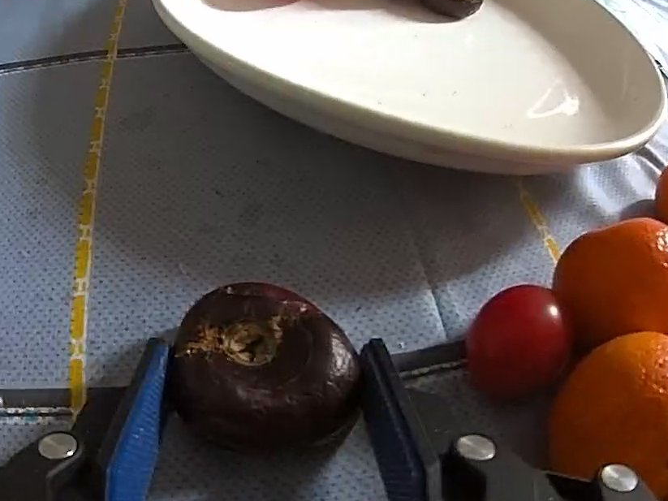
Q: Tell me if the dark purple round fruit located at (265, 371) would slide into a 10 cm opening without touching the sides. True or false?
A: true
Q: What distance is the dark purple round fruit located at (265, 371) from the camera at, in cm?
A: about 10.9 cm
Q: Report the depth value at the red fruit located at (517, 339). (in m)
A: about 0.111 m
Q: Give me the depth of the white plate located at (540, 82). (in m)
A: about 0.214 m
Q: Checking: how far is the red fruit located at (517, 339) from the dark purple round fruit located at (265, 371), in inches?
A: about 2.5 in
